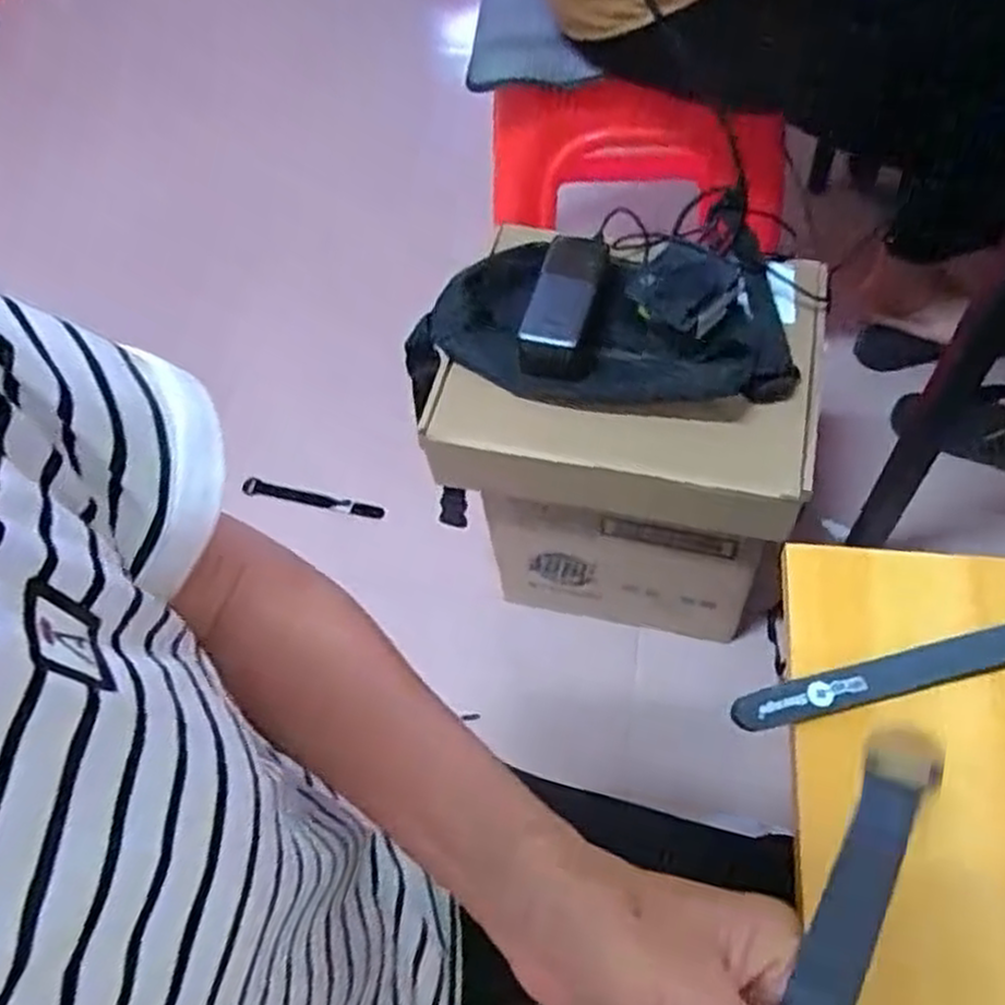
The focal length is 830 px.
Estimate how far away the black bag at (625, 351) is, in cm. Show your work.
Opposite edges: (405, 341), (785, 326)
Real span ≈ 33.3 cm
Span in the image = √((785 - 405)² + (341 - 326)²) = 380 px
Distance = focal length · real span / span in the image = 830 · 33.3 / 380 = 72.7 cm
